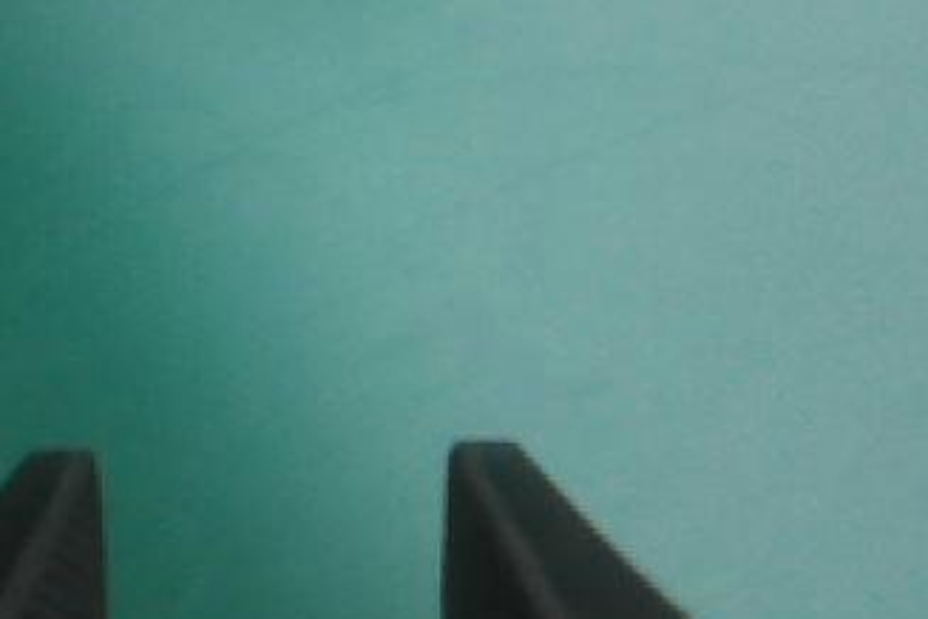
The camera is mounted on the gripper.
left or right the teal-green cover at <217, 75>	left
TCP to the teal-green cover at <217, 75> along tool axis (centimetres)	28.6
